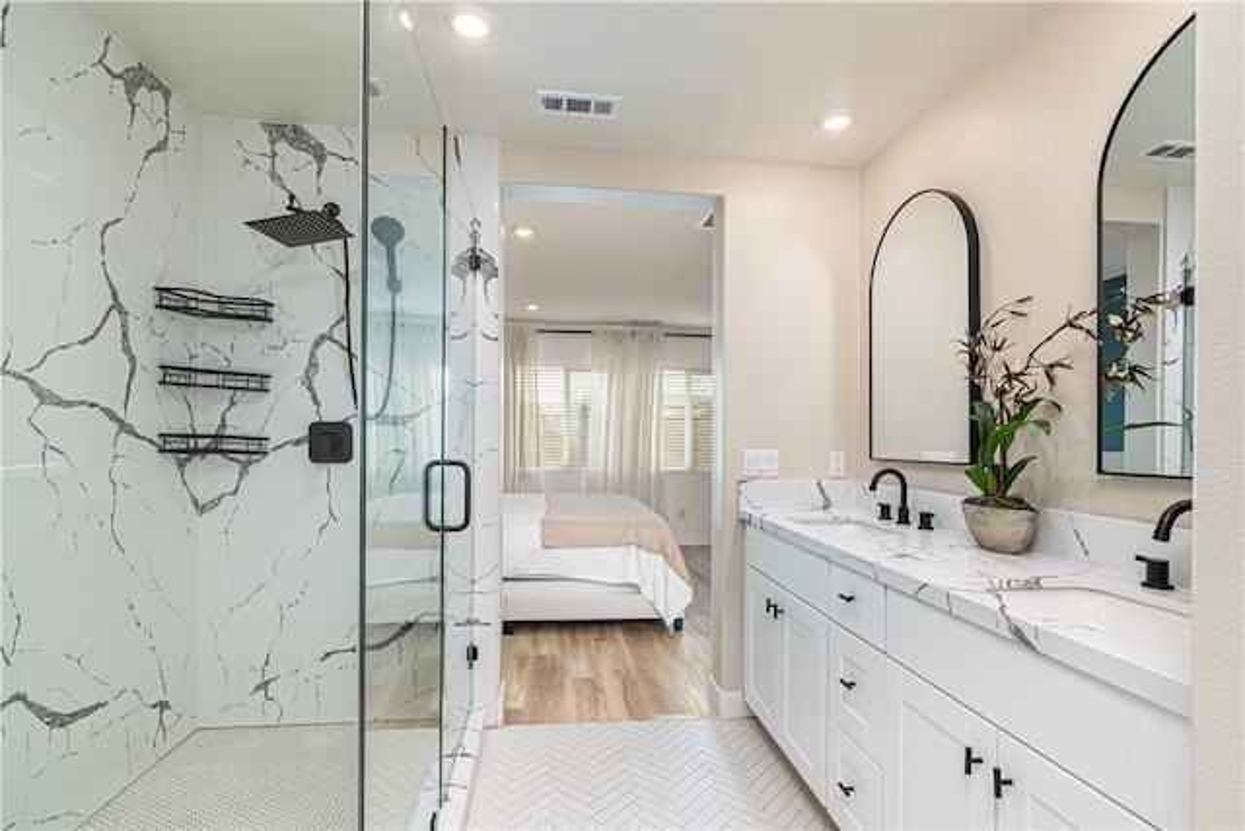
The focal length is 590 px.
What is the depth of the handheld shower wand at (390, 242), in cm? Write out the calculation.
Opposite edges: (378, 216), (400, 292)
True span ≈ 19.2 cm
Apparent span = sqrt((400 - 378)^2 + (292 - 216)^2) = 79 px
Distance = focal length * true span / apparent span = 590 * 19.2 / 79 = 143.4 cm
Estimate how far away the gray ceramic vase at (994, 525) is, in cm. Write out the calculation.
Opposite edges: (963, 517), (1037, 517)
True span ≈ 20.3 cm
Apparent span = 1037 - 963 = 74 px
Distance = focal length * true span / apparent span = 590 * 20.3 / 74 = 161.9 cm
